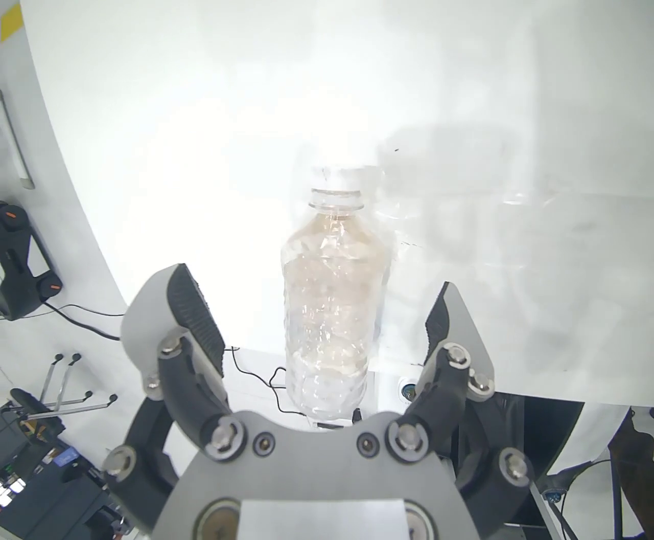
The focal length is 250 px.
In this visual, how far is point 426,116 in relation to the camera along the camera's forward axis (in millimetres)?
135

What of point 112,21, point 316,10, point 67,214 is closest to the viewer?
point 316,10

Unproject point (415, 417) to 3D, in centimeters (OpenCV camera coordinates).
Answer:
(2.6, 3.8, 6.3)

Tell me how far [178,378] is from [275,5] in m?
0.194

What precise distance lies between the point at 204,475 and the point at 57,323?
2.520 m

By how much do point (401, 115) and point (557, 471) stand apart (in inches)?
39.11

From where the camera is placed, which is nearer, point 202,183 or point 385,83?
point 385,83

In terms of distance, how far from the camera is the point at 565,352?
0.172m

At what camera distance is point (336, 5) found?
0.122m

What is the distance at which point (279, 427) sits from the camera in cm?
6.2

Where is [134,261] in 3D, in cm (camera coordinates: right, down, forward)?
(-19.8, -1.2, 25.6)

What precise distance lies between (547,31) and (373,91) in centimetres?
9.1

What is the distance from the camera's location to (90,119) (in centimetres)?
19.5

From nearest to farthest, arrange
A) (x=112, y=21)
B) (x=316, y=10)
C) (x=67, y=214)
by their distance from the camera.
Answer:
1. (x=316, y=10)
2. (x=112, y=21)
3. (x=67, y=214)

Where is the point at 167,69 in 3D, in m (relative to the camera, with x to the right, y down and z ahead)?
(-0.105, -0.142, 0.160)

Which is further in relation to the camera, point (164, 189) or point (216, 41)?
point (164, 189)

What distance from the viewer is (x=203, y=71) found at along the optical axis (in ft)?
0.509

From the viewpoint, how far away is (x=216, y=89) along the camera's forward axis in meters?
0.158

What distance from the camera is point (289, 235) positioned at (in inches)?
7.56

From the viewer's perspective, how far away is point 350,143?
152 millimetres

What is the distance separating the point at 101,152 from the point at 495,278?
338 millimetres

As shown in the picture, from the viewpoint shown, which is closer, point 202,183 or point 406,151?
point 406,151

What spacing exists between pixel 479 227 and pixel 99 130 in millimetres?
311
